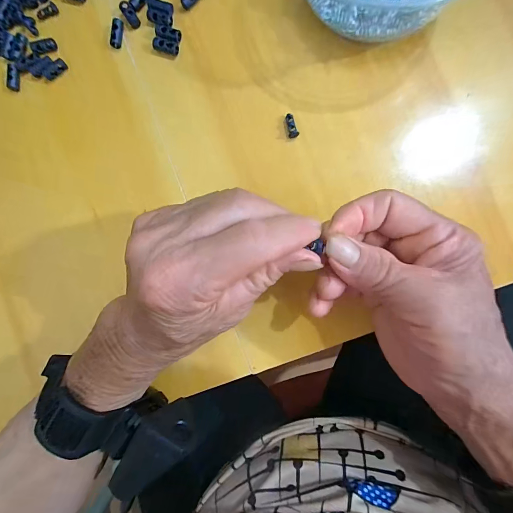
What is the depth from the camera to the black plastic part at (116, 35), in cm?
22.9
